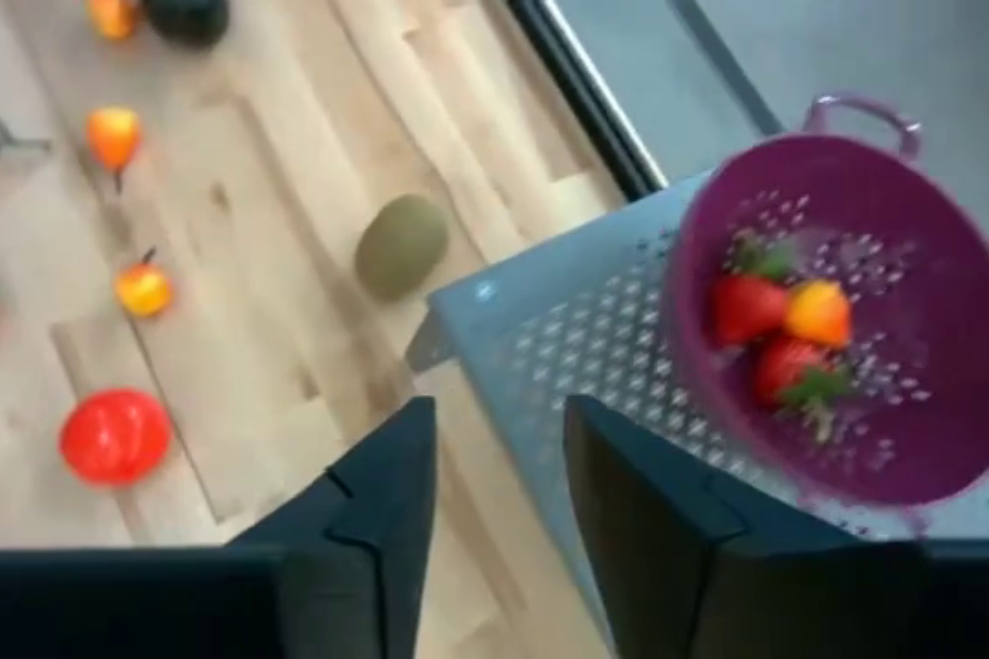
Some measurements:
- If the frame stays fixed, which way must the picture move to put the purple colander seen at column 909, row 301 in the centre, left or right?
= left
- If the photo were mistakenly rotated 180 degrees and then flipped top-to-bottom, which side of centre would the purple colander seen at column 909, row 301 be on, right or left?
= left
